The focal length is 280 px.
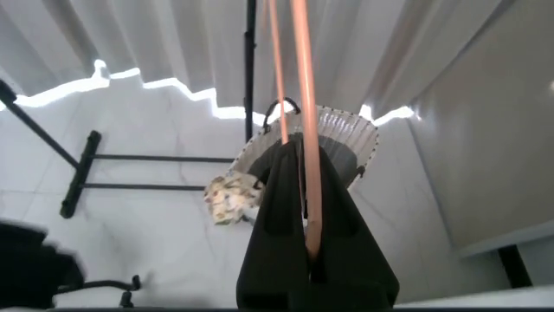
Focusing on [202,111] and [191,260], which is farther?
[202,111]

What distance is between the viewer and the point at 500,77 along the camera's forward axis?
1.073m

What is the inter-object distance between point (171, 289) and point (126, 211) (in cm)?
37.3

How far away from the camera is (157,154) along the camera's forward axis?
1.288 m

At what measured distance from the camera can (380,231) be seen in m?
1.215

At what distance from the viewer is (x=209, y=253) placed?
3.622ft

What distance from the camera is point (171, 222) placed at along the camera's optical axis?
1147 mm

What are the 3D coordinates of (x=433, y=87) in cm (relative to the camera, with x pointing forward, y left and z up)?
(141.0, -81.0, 35.0)

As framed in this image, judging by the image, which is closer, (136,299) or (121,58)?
(136,299)

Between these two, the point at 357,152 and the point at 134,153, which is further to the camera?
the point at 134,153

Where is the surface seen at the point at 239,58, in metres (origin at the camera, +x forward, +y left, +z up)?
(1.164, 0.149, 0.409)

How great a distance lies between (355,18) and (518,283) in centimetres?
125.8

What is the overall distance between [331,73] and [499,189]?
2.674 feet

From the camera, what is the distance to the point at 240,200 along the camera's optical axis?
744 mm

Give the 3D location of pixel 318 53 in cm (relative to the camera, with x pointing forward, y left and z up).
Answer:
(115.5, -18.4, 42.8)

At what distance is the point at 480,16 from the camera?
1122 mm

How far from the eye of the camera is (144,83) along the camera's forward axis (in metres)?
1.463

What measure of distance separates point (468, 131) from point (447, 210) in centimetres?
36.7

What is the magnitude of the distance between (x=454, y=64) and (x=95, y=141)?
1705 mm

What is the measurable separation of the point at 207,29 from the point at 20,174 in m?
1.005

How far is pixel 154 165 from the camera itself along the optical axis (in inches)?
49.72
